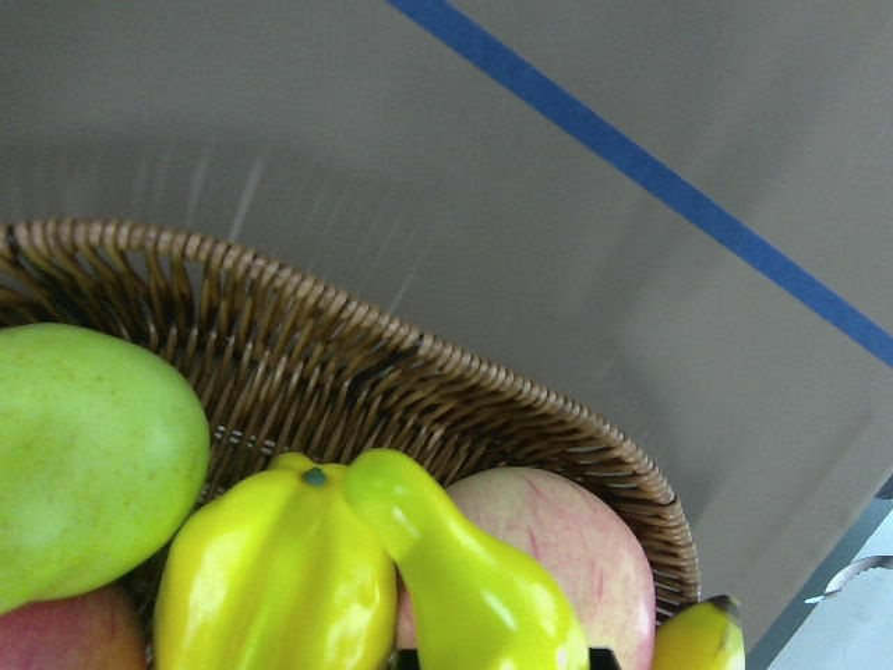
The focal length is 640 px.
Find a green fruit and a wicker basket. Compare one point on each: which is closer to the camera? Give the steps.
Green fruit: at (103, 426), depth ≈ 15.7 cm
Wicker basket: at (293, 363), depth ≈ 20.8 cm
Compare the depths: 15.7 < 20.8
Closer to the camera: green fruit
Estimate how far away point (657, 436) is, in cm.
25.9
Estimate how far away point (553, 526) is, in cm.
18.3
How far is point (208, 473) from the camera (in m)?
0.221
